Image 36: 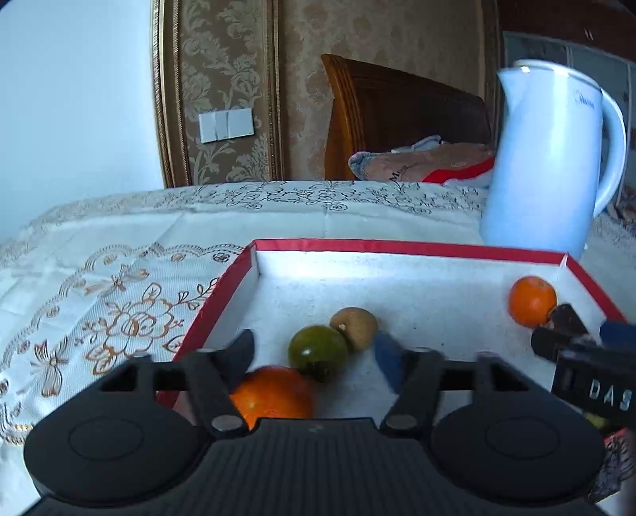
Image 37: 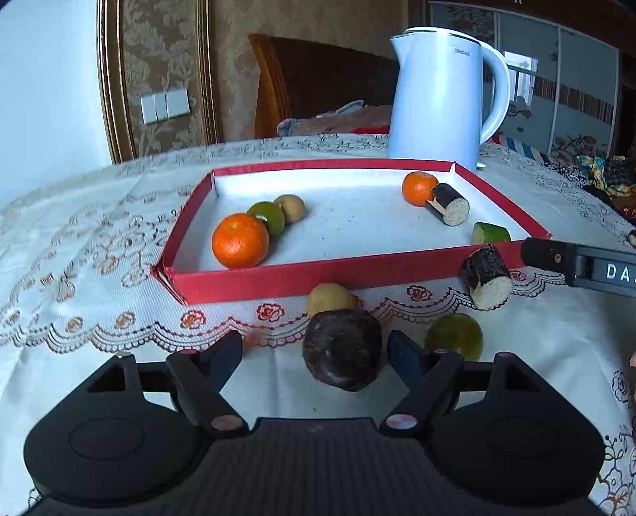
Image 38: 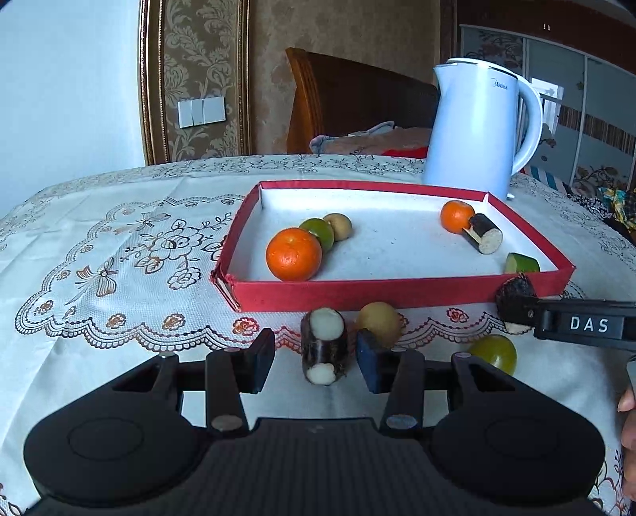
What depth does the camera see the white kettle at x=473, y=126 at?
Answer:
Roughly 35.8 cm.
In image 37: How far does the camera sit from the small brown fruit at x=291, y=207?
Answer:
Somewhere near 27.1 cm.
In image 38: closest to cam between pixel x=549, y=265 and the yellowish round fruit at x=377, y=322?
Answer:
the yellowish round fruit at x=377, y=322
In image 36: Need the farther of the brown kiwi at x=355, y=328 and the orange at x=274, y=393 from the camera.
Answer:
The farther one is the brown kiwi.
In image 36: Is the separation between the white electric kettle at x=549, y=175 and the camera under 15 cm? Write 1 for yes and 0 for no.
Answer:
0
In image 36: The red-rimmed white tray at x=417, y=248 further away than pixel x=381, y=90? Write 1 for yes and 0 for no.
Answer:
0
